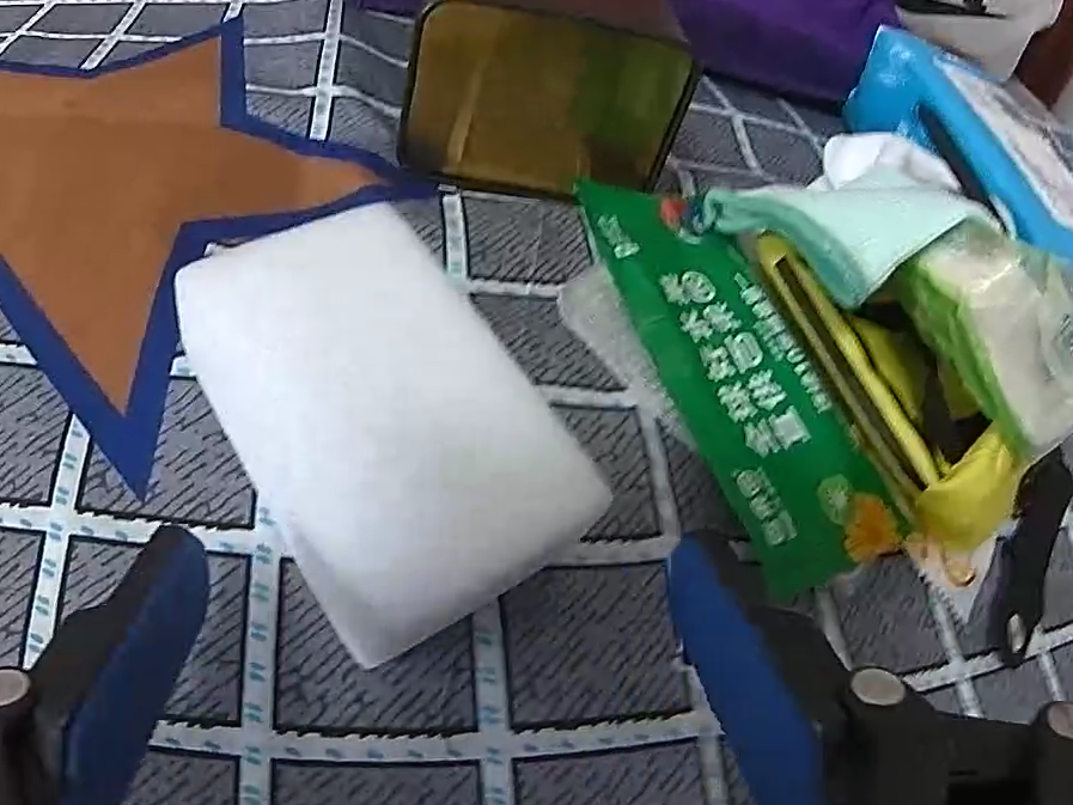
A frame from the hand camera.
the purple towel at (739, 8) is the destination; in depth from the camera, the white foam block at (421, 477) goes farther
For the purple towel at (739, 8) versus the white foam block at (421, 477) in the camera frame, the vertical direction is up.
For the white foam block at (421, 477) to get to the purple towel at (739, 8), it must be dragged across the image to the right.
